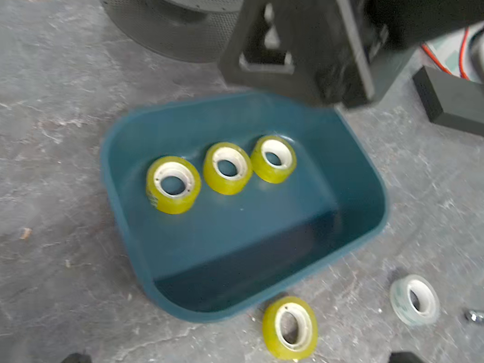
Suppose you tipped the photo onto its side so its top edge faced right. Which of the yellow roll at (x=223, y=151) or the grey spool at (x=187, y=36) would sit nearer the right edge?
The grey spool
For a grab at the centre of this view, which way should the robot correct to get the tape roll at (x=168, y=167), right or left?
Left
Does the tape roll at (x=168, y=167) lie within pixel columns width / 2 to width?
No
